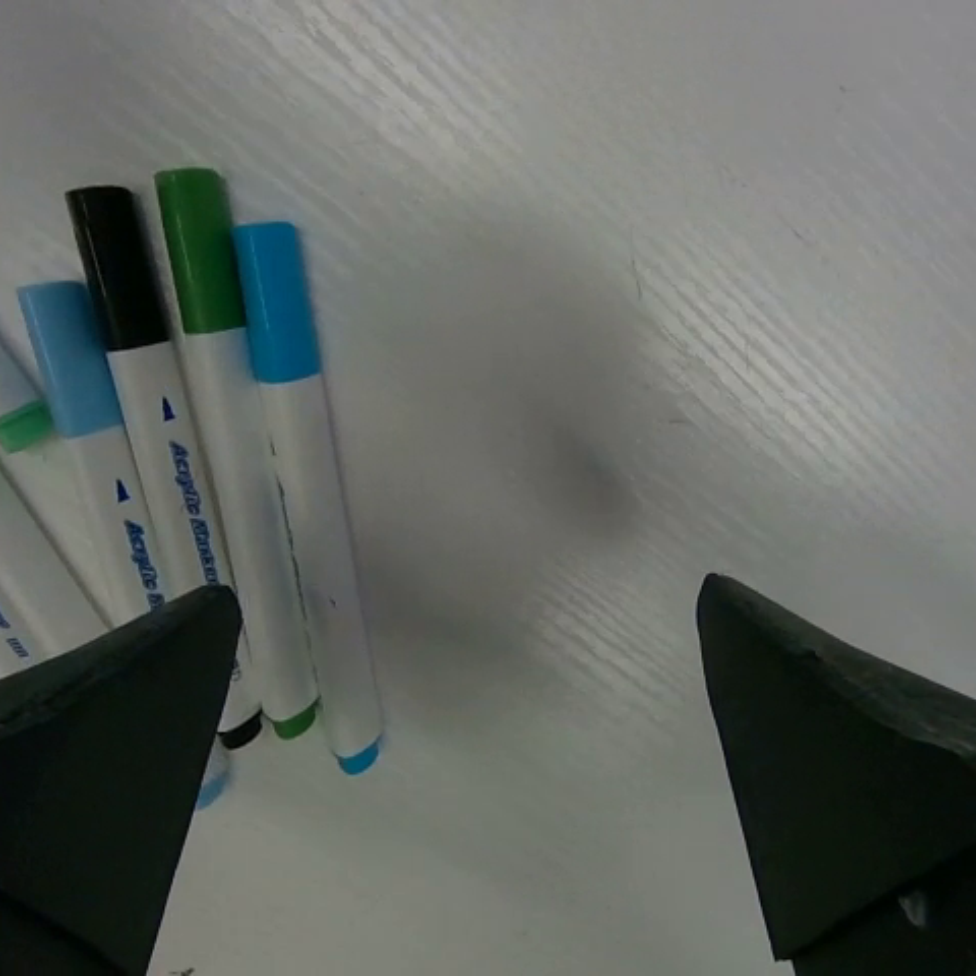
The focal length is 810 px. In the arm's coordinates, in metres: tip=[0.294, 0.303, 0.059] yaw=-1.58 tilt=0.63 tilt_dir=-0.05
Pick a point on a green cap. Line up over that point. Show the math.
Green cap: at (194, 198)
Spot straight below the gripper: (466, 542)
Error right in the picture ≈ -0.051 m
Error up in the picture ≈ 0.073 m
Picture right, in the arm's axes = (cos(yaw), sin(yaw)) = (cos(-1.58), sin(-1.58)) = (-0.009, -1.000)
Picture up, in the arm's axes = (-sin(yaw), cos(yaw)) = (1.000, -0.009)
Move = error right × picture right + error up × picture up = -0.051 × (-0.009, -1.000) + 0.073 × (1.000, -0.009) = (0.073, 0.050) m
Goal = tip + move = (0.294, 0.303) + (0.073, 0.050) = (0.367, 0.353) m
Distance to move = √(0.073² + 0.050²) = 0.088 m
Lined up before moving (within 0.02 m)? 0.088 ≥ 0.02, so no
